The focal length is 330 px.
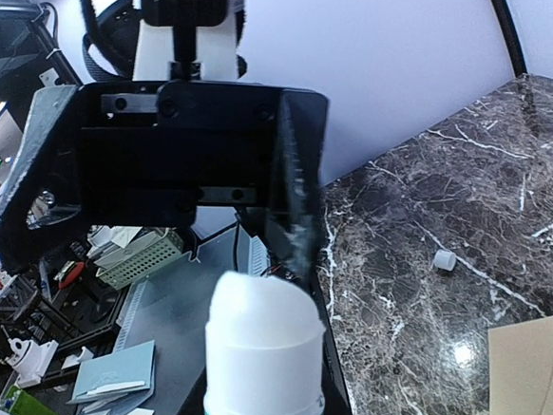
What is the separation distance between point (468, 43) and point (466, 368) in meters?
0.744

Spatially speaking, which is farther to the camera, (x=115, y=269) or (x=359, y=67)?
(x=115, y=269)

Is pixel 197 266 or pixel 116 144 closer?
pixel 116 144

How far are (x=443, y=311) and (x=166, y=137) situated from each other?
0.360 metres

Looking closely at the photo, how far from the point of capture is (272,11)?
0.596 m

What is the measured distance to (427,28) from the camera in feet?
2.064

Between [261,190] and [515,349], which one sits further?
[515,349]

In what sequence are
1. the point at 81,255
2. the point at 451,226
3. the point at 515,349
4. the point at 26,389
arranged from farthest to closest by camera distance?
1. the point at 81,255
2. the point at 26,389
3. the point at 451,226
4. the point at 515,349

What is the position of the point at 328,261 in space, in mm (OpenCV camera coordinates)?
(86, 90, 531)

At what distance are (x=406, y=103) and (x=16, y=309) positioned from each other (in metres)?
3.200

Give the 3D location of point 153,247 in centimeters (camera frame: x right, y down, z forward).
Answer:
(-32.0, 10.5, 80.6)

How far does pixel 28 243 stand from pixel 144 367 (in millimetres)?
543

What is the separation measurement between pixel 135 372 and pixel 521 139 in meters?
0.827

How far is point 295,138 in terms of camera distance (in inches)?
4.01

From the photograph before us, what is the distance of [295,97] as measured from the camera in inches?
4.69

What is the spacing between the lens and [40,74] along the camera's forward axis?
663mm

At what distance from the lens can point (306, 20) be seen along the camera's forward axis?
2.003ft

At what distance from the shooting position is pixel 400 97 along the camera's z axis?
0.702 metres

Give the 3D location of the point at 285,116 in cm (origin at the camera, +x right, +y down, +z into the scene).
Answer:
(0.3, -3.2, 11.3)

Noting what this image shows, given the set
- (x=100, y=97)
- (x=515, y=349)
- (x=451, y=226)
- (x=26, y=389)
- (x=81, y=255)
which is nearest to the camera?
(x=100, y=97)

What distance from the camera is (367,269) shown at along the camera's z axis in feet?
1.544

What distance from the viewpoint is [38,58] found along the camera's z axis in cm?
65.1

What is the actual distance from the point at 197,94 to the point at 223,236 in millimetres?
692
